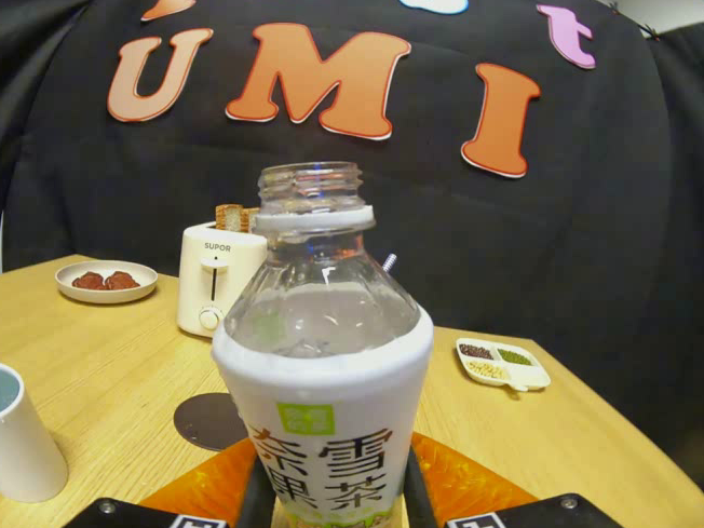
(1) closer to camera: the bottle @ (328, 393) or the dark round coaster @ (210, 421)? Answer in JSON.
Solution: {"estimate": "bottle"}
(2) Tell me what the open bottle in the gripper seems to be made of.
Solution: It seems to be made of clear plastic.
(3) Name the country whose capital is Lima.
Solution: Peru
(4) Please determine whether the wooden counter @ (104, 371) is closer to the camera than the white toaster @ (214, 276). Answer in JSON.
Solution: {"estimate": true}
(5) Tell me the distance from the viewpoint to the small white divided dish @ (503, 364). (in inches) Answer in JSON.
Solution: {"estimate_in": 18.2}
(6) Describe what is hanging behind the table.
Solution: A black cloth with colorful letters
(7) I'd like to know the distance between the wooden counter @ (104, 371) and the white toaster @ (214, 276). (in inches) Answer in JSON.
Solution: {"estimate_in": 7.3}
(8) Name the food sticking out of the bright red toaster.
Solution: The toaster is white; it's bread.
